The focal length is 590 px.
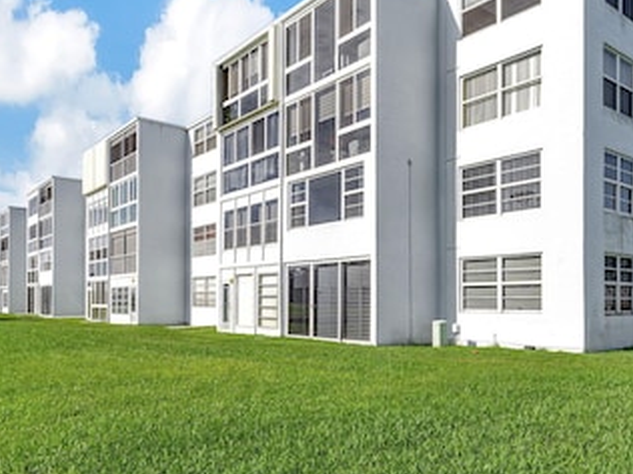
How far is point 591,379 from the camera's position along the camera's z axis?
9077 mm

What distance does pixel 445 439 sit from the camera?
5.88 m

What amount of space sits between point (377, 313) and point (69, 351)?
8464mm

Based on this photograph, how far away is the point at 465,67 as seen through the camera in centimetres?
1857

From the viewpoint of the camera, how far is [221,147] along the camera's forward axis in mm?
27428

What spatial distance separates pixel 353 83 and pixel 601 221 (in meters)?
8.80

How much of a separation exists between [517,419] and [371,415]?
1.69m

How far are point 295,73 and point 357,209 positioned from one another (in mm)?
6661

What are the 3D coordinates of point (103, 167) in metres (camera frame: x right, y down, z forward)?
(-13.62, -4.40, 39.18)

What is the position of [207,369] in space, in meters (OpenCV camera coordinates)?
(-2.04, 2.51, 11.08)

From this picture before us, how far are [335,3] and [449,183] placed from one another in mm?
7335

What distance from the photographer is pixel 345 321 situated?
1890cm

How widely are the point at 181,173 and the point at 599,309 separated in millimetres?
26108

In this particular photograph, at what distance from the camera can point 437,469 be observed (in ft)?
16.6

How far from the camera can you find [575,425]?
6.16m

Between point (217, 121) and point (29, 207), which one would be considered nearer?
point (217, 121)

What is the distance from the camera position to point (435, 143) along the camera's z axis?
63.5ft

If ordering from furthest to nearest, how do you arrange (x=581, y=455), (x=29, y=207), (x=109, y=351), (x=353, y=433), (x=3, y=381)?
1. (x=29, y=207)
2. (x=109, y=351)
3. (x=3, y=381)
4. (x=353, y=433)
5. (x=581, y=455)

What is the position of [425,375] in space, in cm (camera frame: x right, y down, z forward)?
(191, 241, 995)

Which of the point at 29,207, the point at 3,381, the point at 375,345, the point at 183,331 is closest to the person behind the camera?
the point at 3,381

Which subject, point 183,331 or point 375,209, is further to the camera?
point 183,331

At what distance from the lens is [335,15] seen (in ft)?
67.0

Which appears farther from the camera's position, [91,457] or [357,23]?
[357,23]
